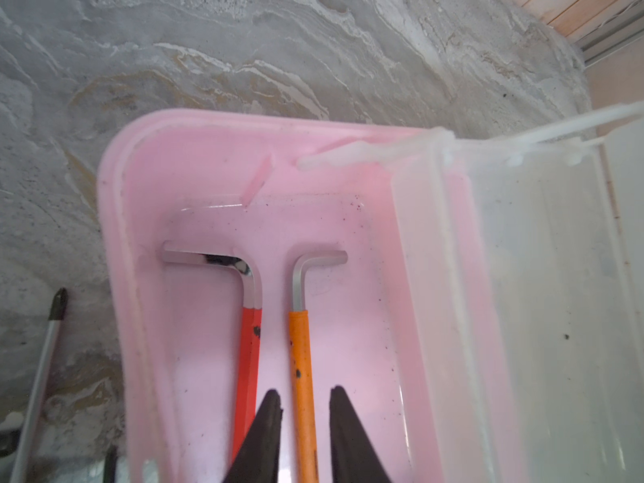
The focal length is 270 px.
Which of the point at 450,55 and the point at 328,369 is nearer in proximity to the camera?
the point at 328,369

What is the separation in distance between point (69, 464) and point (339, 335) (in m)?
0.141

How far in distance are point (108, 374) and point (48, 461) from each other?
0.118ft

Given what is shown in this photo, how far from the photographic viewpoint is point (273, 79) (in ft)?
0.596

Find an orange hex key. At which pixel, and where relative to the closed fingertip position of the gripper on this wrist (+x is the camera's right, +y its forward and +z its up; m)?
[300, 355], offset (-0.005, 0.055, -0.006)

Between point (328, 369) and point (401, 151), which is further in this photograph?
point (328, 369)

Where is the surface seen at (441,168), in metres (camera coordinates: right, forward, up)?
(0.041, 0.098, 0.024)

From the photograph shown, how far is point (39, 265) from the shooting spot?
0.111 metres

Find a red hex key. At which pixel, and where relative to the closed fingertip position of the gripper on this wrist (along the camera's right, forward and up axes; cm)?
[250,334], offset (-3.0, 4.4, 0.8)

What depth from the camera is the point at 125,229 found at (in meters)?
0.071

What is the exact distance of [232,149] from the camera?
0.100 metres

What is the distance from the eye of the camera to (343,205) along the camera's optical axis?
0.187 meters

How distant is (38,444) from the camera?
0.102m

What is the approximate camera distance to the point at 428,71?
26.2 centimetres

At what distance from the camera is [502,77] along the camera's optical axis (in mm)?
325

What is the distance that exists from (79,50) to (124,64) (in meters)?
0.019

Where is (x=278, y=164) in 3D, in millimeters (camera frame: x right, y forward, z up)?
(-19, 117, 31)

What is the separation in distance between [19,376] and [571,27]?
72.7cm

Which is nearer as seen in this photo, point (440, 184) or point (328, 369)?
point (440, 184)
